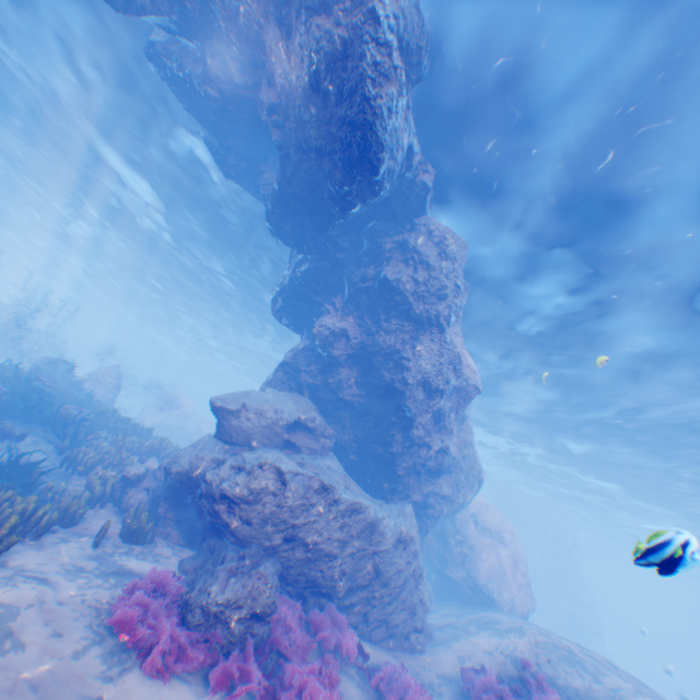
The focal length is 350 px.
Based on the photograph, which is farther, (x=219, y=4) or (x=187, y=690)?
(x=219, y=4)

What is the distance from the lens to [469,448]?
15.2 metres

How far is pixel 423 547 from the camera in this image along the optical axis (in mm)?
15414

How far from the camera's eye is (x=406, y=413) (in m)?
11.0

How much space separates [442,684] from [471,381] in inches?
336

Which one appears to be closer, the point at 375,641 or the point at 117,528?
the point at 117,528

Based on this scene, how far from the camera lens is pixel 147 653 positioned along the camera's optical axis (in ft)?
17.9

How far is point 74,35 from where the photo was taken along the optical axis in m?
12.0

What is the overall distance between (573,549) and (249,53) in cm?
4996

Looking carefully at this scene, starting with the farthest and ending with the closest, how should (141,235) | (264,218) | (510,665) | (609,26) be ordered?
(141,235)
(264,218)
(510,665)
(609,26)

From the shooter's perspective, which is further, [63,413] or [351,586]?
[63,413]

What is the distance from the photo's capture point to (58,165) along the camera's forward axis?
66.4ft

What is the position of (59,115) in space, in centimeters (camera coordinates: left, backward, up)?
(1338, -1612, 1081)

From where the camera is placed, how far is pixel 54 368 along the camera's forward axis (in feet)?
55.2

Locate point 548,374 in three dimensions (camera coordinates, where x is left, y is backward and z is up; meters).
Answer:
(-10.32, -18.20, -1.28)

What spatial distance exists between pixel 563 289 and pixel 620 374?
6.23 m

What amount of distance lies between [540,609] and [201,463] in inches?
1657

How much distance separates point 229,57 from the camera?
332 inches

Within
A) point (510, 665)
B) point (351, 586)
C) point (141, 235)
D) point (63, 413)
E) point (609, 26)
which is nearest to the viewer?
point (609, 26)

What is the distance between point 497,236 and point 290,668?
12753mm

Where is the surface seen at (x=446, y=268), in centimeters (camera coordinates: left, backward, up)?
(-315, -1140, 265)

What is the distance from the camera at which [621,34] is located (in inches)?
266

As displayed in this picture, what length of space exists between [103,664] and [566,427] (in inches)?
984
